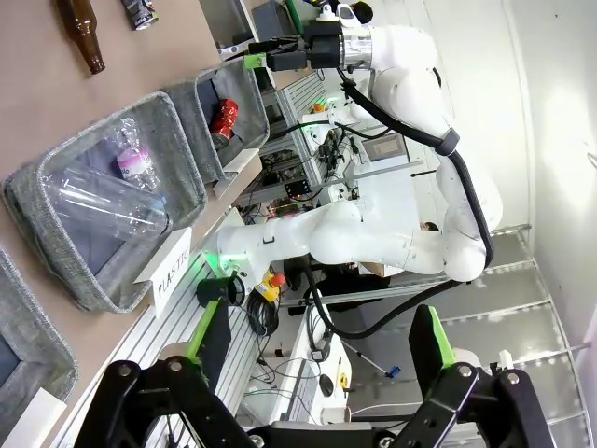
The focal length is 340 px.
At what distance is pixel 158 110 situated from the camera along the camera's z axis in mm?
494

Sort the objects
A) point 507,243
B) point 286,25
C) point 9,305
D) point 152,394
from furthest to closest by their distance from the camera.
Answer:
point 507,243
point 286,25
point 9,305
point 152,394

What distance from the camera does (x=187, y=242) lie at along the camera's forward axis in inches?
21.19

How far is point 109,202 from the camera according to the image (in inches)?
18.75

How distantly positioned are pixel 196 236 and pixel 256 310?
458mm

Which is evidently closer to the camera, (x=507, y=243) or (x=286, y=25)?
(x=286, y=25)

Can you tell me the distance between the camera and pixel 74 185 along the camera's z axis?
41.4 centimetres

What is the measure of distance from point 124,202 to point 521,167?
4.13 metres

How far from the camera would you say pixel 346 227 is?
0.81 meters

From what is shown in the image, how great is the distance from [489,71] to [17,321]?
3.94 metres

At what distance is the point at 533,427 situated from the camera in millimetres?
64

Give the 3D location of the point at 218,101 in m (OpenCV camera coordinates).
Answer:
(-0.202, -0.325, 0.806)

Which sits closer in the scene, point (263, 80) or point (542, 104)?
point (263, 80)

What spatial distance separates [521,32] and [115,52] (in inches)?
153.23

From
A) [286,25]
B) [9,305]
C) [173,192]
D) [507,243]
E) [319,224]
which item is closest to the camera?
[9,305]

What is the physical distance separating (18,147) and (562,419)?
12.184ft

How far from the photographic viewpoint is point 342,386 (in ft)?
4.50

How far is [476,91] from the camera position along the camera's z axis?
3.06m

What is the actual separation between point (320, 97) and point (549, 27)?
2.39 m

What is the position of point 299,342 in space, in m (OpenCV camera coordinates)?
(0.006, 0.376, 1.085)

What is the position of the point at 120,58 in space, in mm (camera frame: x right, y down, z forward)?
(-334, -321, 519)

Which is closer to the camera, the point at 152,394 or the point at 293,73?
the point at 152,394

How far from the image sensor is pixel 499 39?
270.9 centimetres
